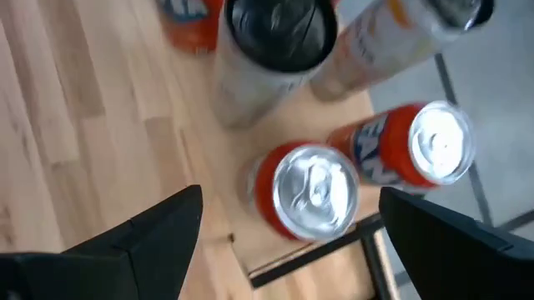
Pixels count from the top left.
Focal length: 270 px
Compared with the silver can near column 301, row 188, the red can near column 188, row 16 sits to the left in the photo.
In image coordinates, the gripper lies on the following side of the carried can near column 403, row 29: left.
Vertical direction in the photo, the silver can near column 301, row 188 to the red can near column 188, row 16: up.
